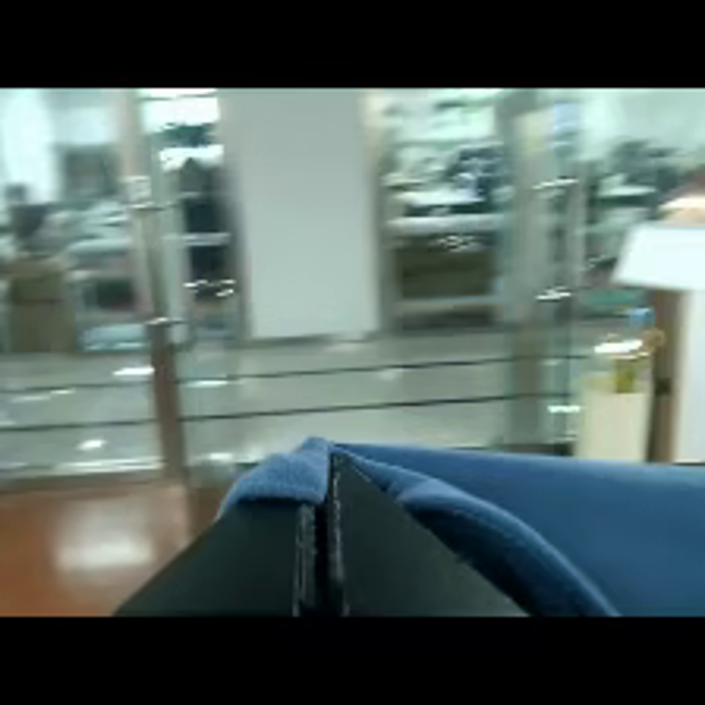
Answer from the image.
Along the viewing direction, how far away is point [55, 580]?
That's 128 centimeters.

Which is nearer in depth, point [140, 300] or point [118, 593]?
Pretty sure it's point [118, 593].

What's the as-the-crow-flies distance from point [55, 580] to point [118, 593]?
Estimated: 13 centimeters.

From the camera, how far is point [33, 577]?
I'd estimate 129 centimeters.

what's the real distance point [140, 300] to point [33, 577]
That's roughly 75 centimeters.

